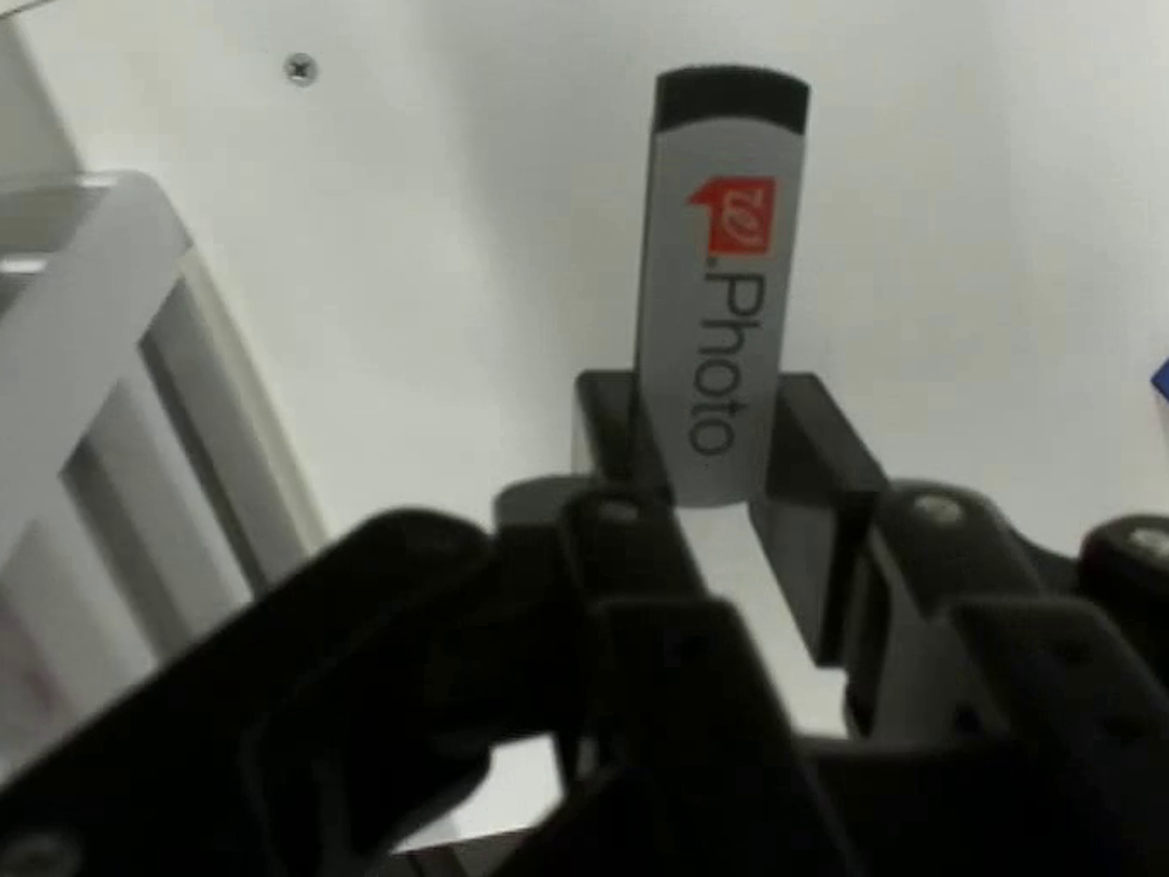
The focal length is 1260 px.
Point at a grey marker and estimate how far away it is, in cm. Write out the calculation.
Location: (724, 274)
Edge pixels: (697, 507), (733, 68)
Size in the image = √((733 − 697)² + (507 − 68)²) = 440 px
Real size ≈ 5.5 cm
Distance from the camera = focal length × real size / size in the image = 1260 × 5.5 / 440 = 15.8 cm
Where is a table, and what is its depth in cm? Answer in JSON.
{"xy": [427, 207], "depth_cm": 32.5}
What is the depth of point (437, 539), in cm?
11.8
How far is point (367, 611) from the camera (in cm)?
10.8
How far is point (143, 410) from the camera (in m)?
0.273
